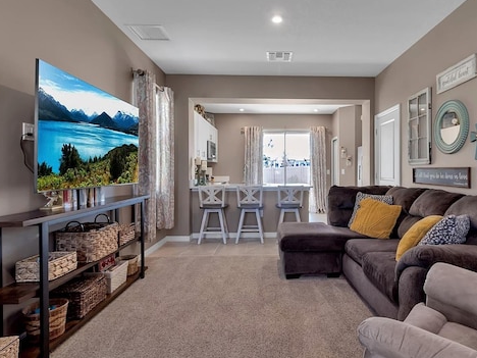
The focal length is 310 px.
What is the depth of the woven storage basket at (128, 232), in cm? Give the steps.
Edges: (126, 223), (126, 243)
Real size ~ 20.1 cm
Size in the image = 243 - 223 = 20 px
Depth = focal length * real size / size in the image = 310 * 20.1 / 20 = 311.6 cm
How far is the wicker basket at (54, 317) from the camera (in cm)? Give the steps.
Edges: (22, 313), (67, 313)
Real size ~ 30.1 cm
Size in the image = 67 - 22 = 45 px
Depth = focal length * real size / size in the image = 310 * 30.1 / 45 = 207.4 cm
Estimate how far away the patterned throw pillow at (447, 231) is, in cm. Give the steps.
Edges: (418, 244), (469, 217)
Real size ~ 39.7 cm
Size in the image = sqrt((469 - 418)**2 + (244 - 217)**2) = 58 px
Depth = focal length * real size / size in the image = 310 * 39.7 / 58 = 212.2 cm
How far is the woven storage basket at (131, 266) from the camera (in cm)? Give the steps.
Edges: (128, 254), (128, 276)
Real size ~ 23.7 cm
Size in the image = 276 - 254 = 22 px
Depth = focal length * real size / size in the image = 310 * 23.7 / 22 = 334.0 cm
